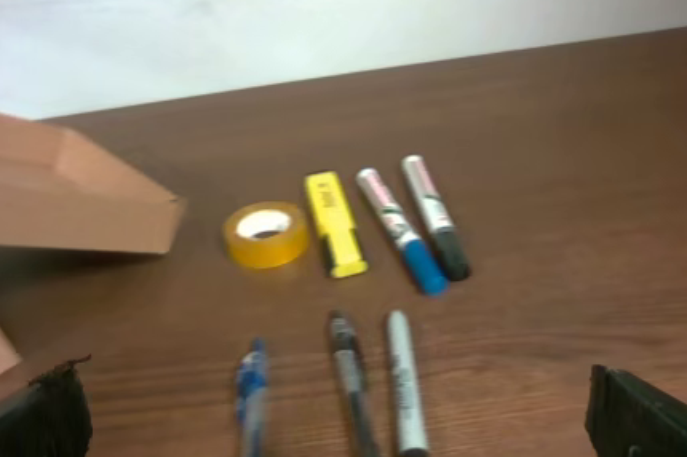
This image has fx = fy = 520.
Looking at this frame, how far are the fingertips from the tape roll at x=264, y=229 (inches)?
11.3 in.
If we only count the gripper's forward direction, how far is the box at x=16, y=198 from the fingertips (inches)?
Roughly 7.5 in ahead of the tips.
State whether the box at x=16, y=198 appears left or right of the gripper.
Easy: left.
